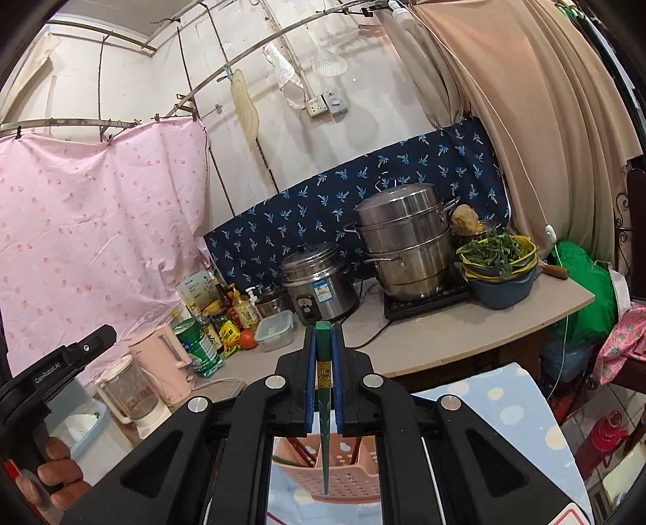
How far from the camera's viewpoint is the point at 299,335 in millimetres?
905

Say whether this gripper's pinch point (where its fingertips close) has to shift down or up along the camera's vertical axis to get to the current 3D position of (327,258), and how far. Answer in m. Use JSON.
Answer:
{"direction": "up", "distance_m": 0.081}

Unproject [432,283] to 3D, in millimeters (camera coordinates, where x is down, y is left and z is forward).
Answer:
(36, -318, 691)

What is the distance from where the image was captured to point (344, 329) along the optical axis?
830 mm

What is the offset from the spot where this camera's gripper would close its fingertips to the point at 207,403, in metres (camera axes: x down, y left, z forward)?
(0.003, 0.036, -0.068)

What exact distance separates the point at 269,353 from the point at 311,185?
2.276 feet

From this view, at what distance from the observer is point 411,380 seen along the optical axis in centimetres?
56.6

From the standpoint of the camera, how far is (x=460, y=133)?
79.7cm

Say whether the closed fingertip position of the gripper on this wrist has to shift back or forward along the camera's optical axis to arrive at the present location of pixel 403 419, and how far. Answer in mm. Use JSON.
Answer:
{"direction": "back", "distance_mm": 73}

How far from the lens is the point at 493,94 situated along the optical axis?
59.1 cm

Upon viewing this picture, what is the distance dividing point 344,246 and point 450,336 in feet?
2.087

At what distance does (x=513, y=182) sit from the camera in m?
0.710

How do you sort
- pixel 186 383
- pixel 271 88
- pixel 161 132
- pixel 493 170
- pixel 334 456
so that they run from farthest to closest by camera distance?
pixel 271 88 > pixel 161 132 > pixel 493 170 > pixel 186 383 > pixel 334 456

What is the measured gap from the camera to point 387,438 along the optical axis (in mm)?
51

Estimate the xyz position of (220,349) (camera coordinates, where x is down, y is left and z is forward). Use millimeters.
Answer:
(339, 455, 985)

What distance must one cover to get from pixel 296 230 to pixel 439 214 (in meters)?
0.648

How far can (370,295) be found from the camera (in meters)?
1.016

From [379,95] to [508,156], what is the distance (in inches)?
24.96

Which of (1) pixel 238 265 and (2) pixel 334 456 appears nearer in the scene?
(2) pixel 334 456

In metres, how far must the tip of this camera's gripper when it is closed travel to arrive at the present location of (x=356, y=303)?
0.827

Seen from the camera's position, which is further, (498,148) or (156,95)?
(156,95)

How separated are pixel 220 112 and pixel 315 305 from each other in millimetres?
1151

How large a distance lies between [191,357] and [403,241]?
813 mm

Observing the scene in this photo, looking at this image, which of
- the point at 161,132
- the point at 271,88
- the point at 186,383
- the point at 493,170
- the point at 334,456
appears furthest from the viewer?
the point at 271,88

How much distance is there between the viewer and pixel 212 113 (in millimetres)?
1089

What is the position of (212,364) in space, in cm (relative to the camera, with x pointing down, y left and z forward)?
(34.8, 42.0, 82.9)
